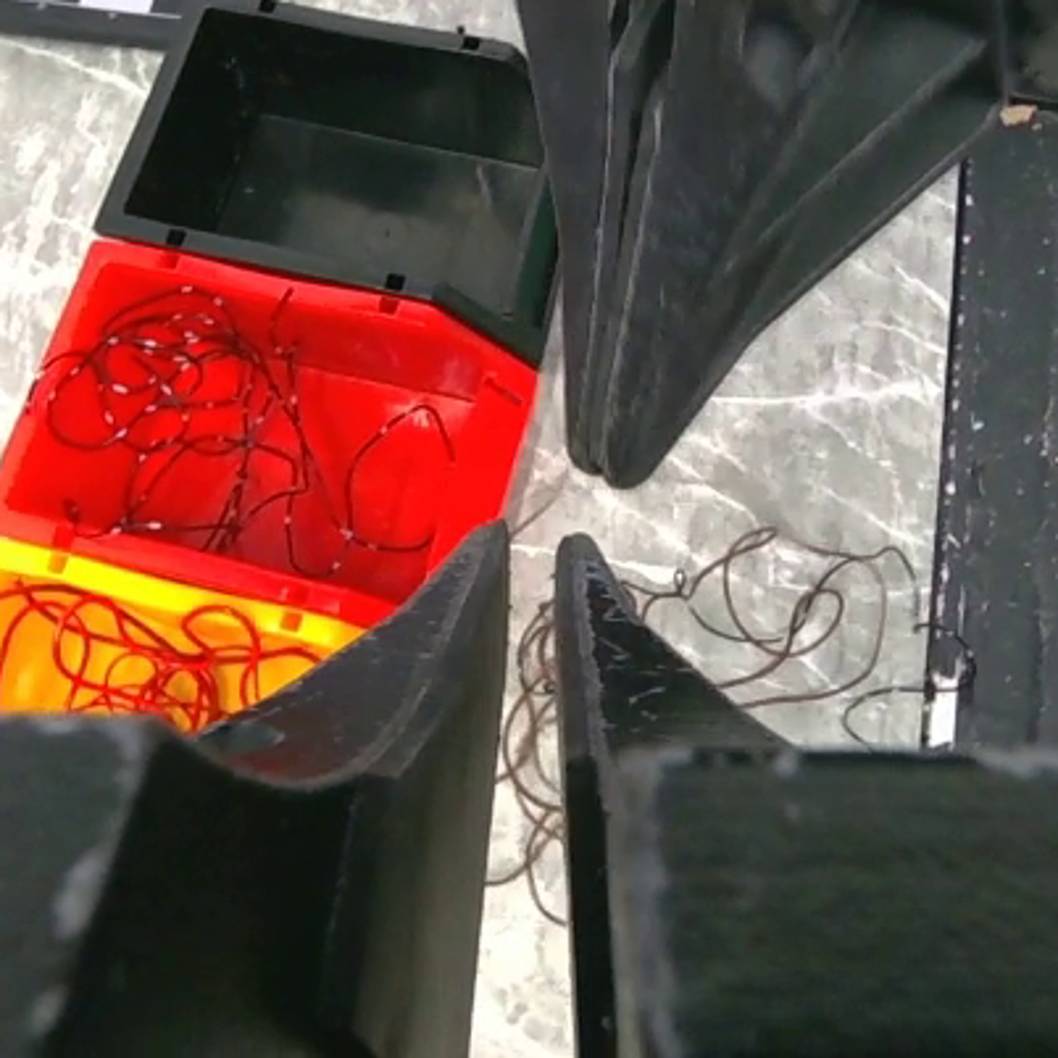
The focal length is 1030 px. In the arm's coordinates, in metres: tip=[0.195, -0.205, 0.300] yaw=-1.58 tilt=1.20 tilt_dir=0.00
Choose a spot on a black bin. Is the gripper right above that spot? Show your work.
Black bin: at (340, 125)
Where the gripper would land: (582, 697)
Gap right in the image: about -0.119 m
Gap up in the image: about 0.266 m
Image right, in the arm's axes = (cos(yaw), sin(yaw)) = (cos(-1.58), sin(-1.58)) = (-0.009, -1.000)
Image up, in the arm's axes = (-sin(yaw), cos(yaw)) = (1.000, -0.009)
Move = gap right * image right + gap up * image up = -0.119 * (-0.009, -1.000) + 0.266 * (1.000, -0.009) = (0.267, 0.117) m
Goal = tip + move = (0.195, -0.205) + (0.267, 0.117) = (0.462, -0.088) m
Length of the move = sqrt(0.267^2 + 0.117^2) = 0.292 m
Lined up (within 0.02 m)? 0.292 >= 0.02, so no
